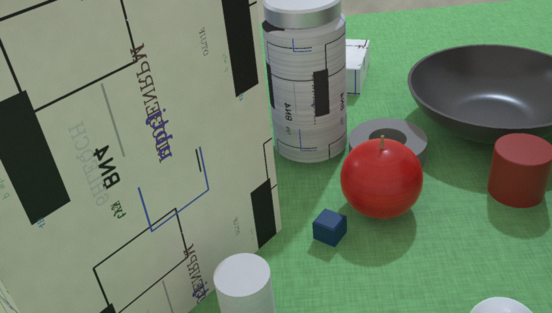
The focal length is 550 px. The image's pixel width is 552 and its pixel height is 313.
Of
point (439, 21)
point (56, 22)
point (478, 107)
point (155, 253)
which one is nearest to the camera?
point (56, 22)

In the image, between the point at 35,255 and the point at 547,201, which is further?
the point at 547,201

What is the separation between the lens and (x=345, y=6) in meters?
0.997

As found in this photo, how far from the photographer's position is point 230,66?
0.311 metres

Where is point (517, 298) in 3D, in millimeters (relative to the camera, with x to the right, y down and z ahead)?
(153, 90, 344)

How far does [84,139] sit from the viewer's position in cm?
25.2

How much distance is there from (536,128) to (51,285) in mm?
359

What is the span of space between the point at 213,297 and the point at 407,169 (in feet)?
0.525

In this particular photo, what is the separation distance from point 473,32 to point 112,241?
1.756 ft

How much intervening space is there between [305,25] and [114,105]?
0.186 metres

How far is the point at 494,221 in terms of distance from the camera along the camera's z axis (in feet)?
1.316

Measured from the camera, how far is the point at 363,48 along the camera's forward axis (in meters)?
0.583

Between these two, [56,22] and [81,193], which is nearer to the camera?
[56,22]

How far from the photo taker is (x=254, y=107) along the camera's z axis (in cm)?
34.0

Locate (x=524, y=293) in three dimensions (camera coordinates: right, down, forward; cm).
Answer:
(15.9, 8.7, 34.7)

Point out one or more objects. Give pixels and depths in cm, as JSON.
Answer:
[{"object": "cylinder", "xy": [520, 170], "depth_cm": 39.0}, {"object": "bowl", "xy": [485, 90], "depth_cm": 53.8}, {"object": "block", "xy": [329, 227], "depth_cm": 38.5}, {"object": "jar", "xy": [306, 77], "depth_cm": 42.1}]

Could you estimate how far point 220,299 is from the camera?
12.54 inches

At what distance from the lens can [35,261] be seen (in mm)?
254
